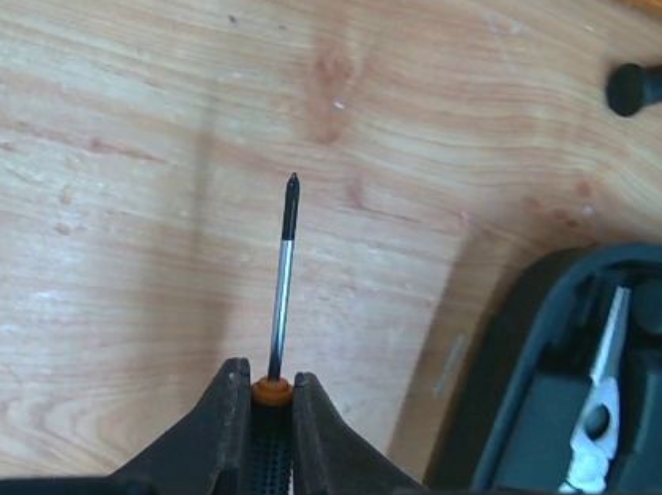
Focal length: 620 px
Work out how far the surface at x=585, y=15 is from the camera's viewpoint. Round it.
20 cm
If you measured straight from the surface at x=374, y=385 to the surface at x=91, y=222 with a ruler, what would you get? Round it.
10 cm
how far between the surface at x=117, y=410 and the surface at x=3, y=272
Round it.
5 cm
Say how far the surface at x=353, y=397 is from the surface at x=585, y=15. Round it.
14 cm
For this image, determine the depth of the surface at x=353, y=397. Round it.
20 cm
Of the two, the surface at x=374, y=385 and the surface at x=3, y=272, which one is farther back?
The surface at x=374, y=385
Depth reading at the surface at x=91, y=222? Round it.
17 cm
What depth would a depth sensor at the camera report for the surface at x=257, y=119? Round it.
18 cm
